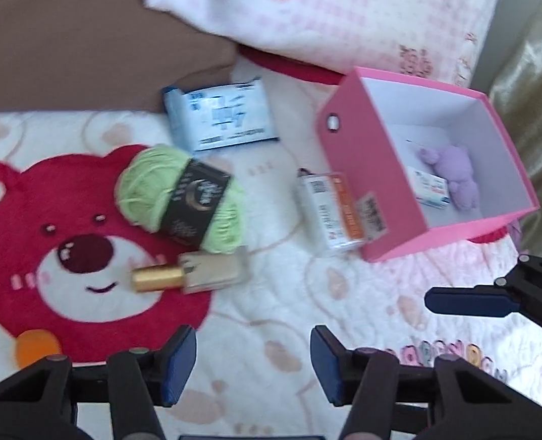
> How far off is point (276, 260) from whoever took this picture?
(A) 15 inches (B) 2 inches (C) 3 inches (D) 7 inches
(A) 15 inches
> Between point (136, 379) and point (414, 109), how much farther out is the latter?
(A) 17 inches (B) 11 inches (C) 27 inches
(A) 17 inches
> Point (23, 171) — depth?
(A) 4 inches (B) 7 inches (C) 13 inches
(C) 13 inches
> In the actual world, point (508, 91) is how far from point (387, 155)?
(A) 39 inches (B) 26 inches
(B) 26 inches
